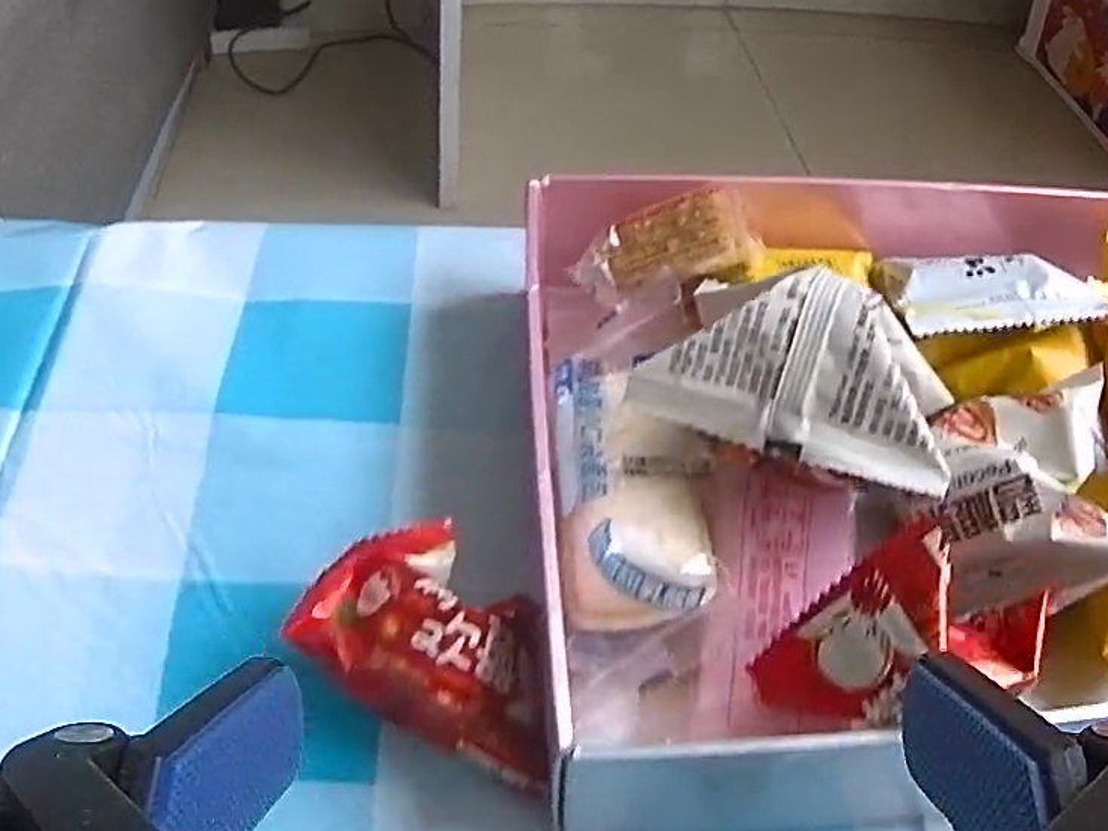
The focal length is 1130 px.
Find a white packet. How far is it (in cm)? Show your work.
Position in the image: (799, 362)
Opposite edges: (782, 446), (834, 273)
Span in pixels = √((834 - 782)² + (446 - 273)²) = 181 px
True span ≈ 4.4 cm
Distance = focal length × true span / span in pixels = 1130 × 4.4 / 181 = 27.5 cm
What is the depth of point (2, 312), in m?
0.339
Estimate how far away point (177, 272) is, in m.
0.361
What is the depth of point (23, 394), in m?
0.315
